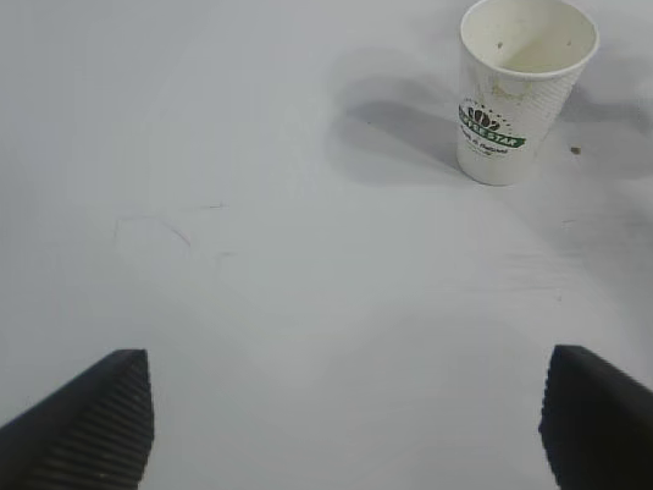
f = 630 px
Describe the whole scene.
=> A white paper cup with a green and black coffee logo stands on a pale, scuffed surface near the top right. The surface is otherwise mostly bare, with a few thin marks and small specks. Two dark, ridged gripper fingers show at the bottom left and right corners.
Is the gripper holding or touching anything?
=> No, the gripper's fingers are apart with nothing between them.
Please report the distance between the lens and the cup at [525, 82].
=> 38.2 cm.
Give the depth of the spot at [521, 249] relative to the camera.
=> 44.6 cm.
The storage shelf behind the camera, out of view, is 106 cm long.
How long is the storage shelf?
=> The storage shelf is 106 cm long.
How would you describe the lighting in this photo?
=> Dim and greyish, with soft shadows
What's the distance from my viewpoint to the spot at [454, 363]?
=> 39.8 cm.
